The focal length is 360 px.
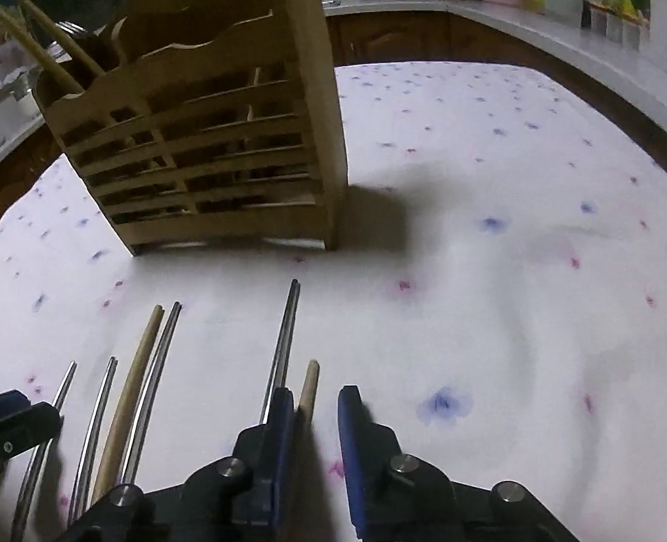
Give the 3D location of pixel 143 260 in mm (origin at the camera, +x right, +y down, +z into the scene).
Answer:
(-119, -9, 201)

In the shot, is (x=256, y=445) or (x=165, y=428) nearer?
(x=256, y=445)

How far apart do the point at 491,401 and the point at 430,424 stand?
0.03 meters

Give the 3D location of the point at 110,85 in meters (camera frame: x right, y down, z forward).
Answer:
(-0.097, -0.087, 0.121)

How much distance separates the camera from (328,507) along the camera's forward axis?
9.7 centimetres

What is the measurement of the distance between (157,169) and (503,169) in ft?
0.69

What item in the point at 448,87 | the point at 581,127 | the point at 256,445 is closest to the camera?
the point at 256,445

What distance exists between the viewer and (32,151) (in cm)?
86.0

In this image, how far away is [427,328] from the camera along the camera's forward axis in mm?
140

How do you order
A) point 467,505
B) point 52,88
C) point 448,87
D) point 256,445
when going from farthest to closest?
1. point 448,87
2. point 52,88
3. point 256,445
4. point 467,505

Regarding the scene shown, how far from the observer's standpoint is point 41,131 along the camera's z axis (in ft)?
2.93

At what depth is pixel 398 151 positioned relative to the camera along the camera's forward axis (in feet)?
0.79

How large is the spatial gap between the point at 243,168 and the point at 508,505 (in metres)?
0.16

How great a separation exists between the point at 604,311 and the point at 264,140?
0.17m

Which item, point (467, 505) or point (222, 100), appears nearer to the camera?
point (467, 505)

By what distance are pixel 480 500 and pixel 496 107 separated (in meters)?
0.33

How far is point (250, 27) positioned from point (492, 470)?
17.4 cm

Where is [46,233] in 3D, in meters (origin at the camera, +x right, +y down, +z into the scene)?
(-0.283, -0.047, 0.267)

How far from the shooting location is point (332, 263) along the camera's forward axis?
0.17m

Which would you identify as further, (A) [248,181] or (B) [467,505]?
(A) [248,181]

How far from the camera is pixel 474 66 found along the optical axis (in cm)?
40.8

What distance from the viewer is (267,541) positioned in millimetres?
55

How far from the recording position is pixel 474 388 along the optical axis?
119mm
